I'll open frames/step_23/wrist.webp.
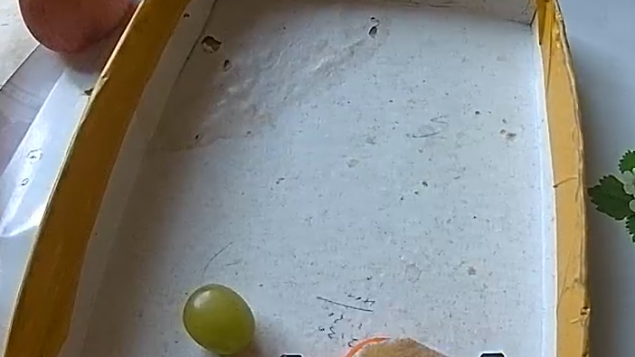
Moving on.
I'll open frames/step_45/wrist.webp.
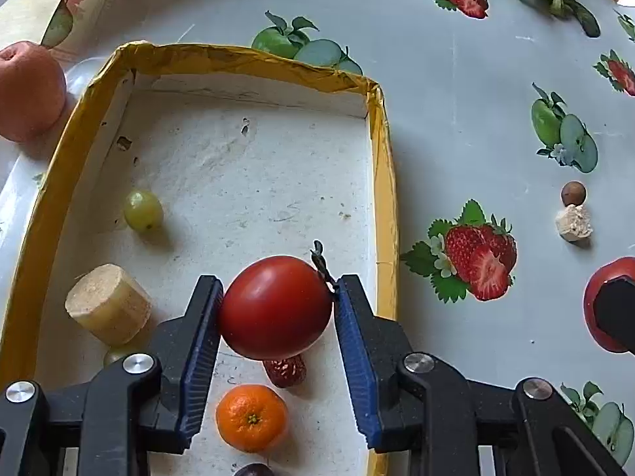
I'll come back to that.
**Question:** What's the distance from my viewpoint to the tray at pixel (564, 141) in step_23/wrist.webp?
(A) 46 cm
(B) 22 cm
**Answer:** B

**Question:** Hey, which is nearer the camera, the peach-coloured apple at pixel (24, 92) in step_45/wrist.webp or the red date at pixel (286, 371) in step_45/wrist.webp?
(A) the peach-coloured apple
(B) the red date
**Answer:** B

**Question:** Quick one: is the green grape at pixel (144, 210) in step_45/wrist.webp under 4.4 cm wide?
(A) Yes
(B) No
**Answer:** A

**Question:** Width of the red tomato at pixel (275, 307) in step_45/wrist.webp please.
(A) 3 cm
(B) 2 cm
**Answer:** A

